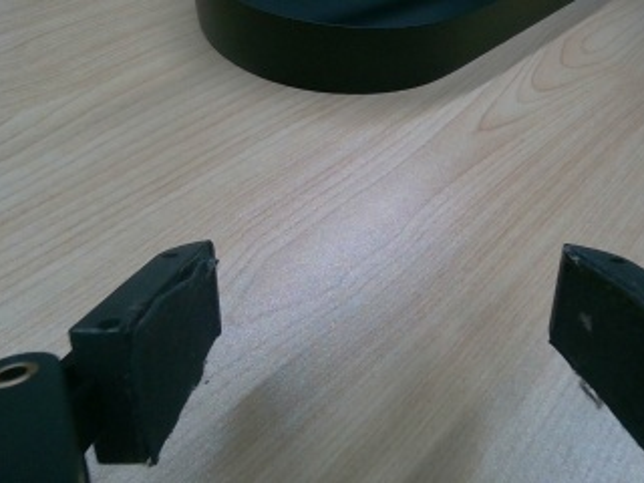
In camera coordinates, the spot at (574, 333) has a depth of 82 millimetres.
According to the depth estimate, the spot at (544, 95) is 204 millimetres from the camera.
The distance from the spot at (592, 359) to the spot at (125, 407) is 81 millimetres.
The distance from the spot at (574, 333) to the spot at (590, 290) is 10 millimetres.
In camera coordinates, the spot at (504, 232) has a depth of 159 millimetres.
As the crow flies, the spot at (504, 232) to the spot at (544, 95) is 90 millimetres.
